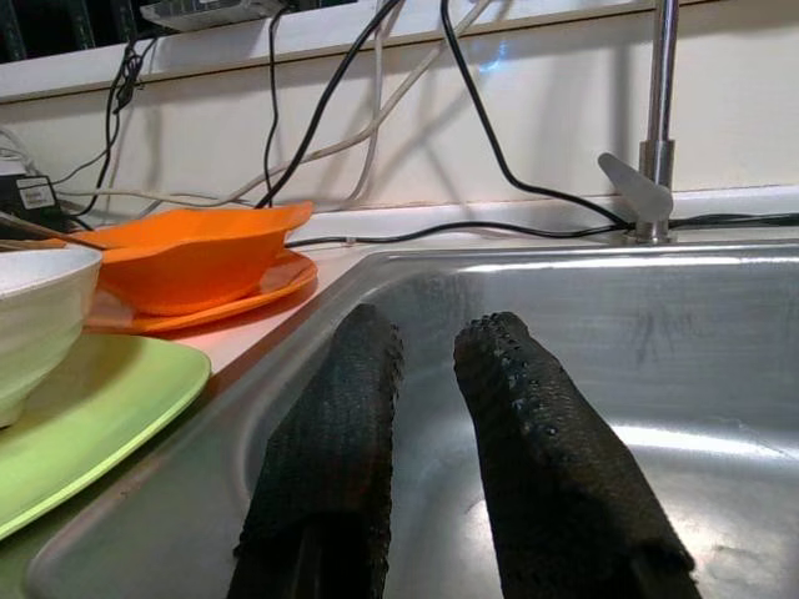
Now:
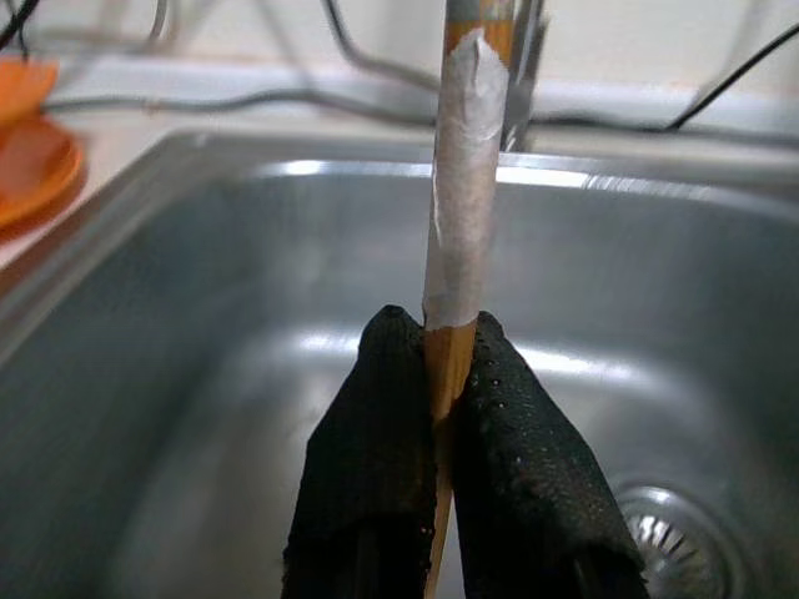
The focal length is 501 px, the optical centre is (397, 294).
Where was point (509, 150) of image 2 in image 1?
[653, 246]
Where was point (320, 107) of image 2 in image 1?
[481, 232]
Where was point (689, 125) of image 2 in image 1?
out of view
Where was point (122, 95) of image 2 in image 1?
[329, 238]
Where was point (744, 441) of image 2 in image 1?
out of view
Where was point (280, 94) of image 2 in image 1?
[448, 226]
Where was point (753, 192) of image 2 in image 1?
out of view
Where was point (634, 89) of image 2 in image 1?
[769, 190]
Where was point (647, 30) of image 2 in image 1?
[769, 141]
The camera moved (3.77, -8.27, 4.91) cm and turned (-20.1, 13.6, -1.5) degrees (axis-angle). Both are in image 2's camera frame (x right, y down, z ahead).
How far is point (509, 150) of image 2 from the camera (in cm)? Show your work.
Same point in image 1: (653, 246)
Lens distortion: small
Corrected for the turn = (653, 246) rotated by (20.1, -13.6, 1.5) degrees = (536, 73)
Shift in y = 73 - 150 = -77 px
Pixels from centre = 73 - 294 = -221 px
Depth = (focal length · move down - pixels from centre · move ahead) / shift = (501 · (-8.27) - (-221) · 4.91) / (-77) = (-4143.27 - (-1085.11)) / (-77) = -3058.16 / (-77) = 39.7 cm
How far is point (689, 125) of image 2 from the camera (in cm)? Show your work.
Same point in image 1: out of view, so can't triangulate
Depth ≈ 43.0 cm
